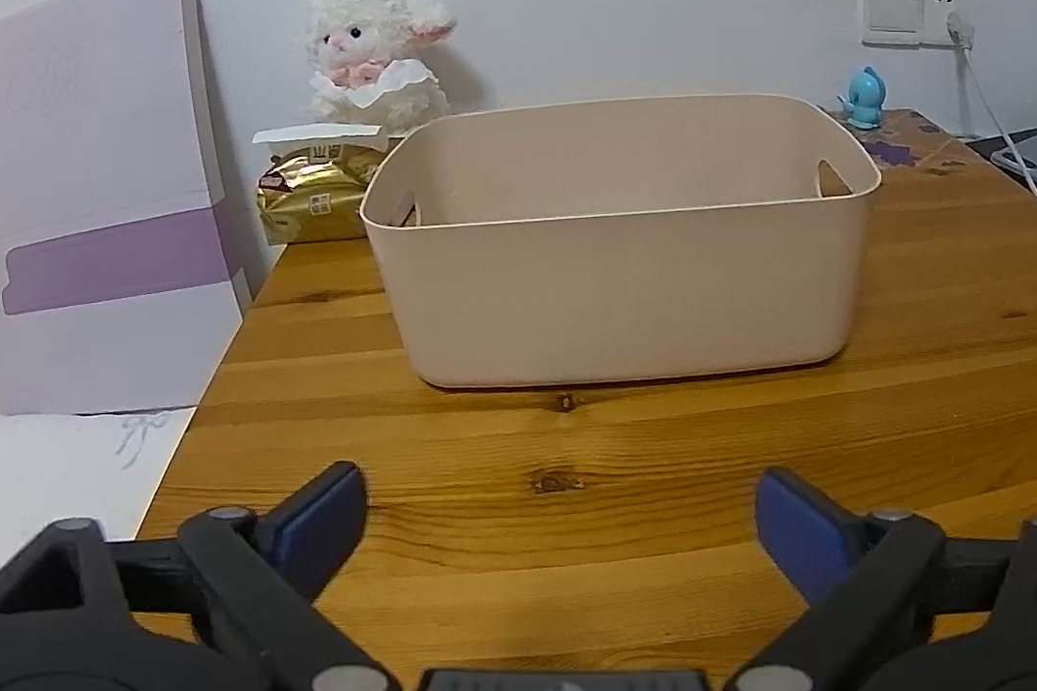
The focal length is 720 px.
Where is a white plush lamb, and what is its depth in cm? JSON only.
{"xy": [380, 61], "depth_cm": 67.8}
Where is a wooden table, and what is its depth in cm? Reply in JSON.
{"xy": [659, 446], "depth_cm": 38.1}
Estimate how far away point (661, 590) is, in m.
0.30
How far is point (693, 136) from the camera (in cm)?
53.4
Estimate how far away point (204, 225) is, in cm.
74.8
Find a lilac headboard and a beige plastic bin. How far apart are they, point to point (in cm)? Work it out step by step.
Lilac headboard: pixel (1, 194), depth ≈ 71.1 cm
Beige plastic bin: pixel (622, 269), depth ≈ 36.7 cm
Gap across the image ≈ 76.4 cm
Depth gap = 71.1 - 36.7 = 34.4 cm
Straight-line distance = sqrt(gap across the image^2 + depth gap^2) = sqrt(76.4^2 + 34.4^2) = 83.8 cm
